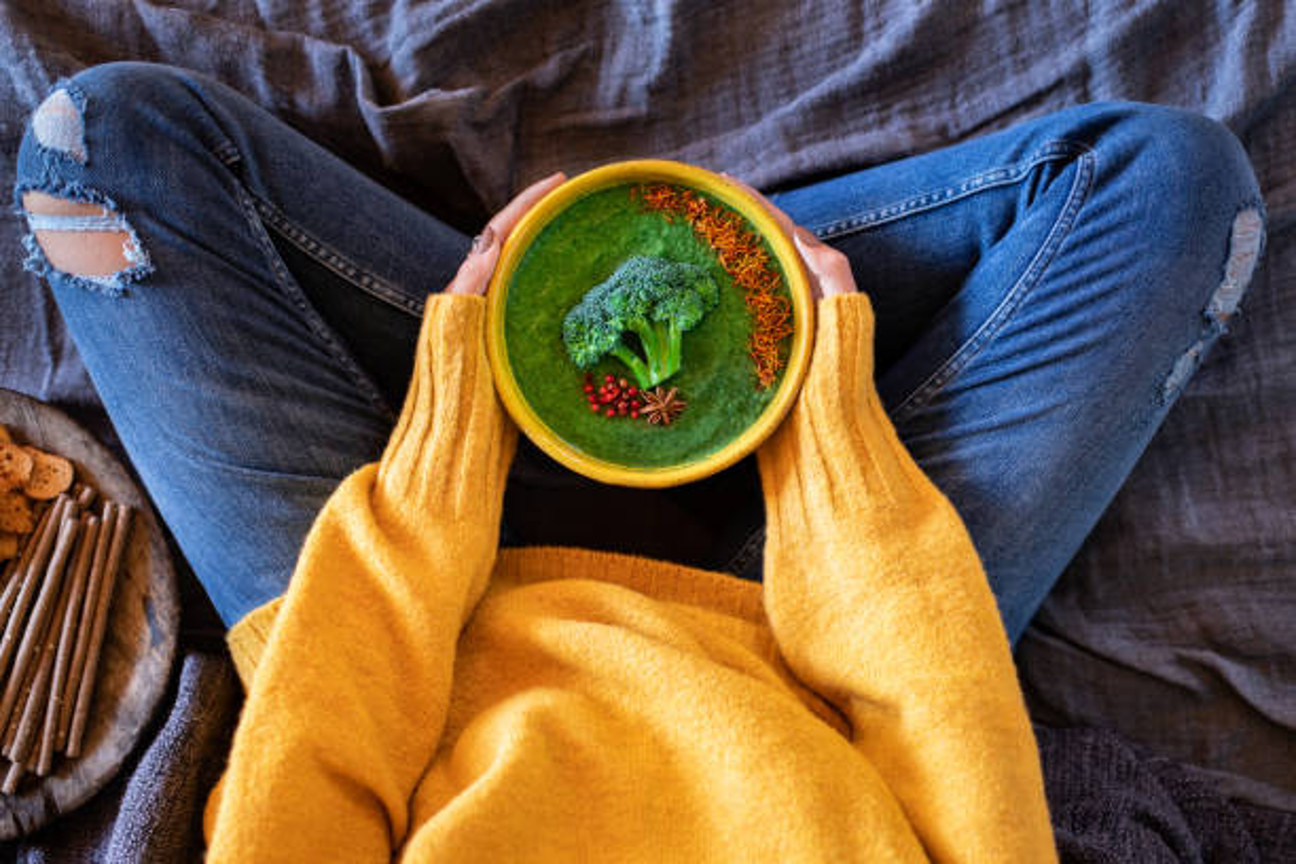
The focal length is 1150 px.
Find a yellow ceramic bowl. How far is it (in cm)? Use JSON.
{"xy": [615, 181], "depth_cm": 58.6}
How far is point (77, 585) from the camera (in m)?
0.661
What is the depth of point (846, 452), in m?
0.575
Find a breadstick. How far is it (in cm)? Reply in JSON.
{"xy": [66, 640], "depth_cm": 65.8}
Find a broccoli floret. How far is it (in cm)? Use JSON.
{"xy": [642, 316], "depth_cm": 56.5}
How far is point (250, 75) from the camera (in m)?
0.730
